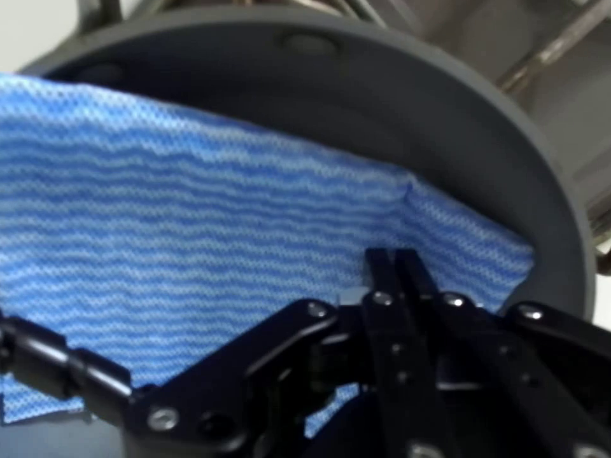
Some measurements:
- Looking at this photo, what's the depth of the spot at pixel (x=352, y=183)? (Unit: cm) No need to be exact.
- 16 cm
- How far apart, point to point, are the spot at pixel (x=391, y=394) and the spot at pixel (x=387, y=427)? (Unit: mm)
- 10 mm
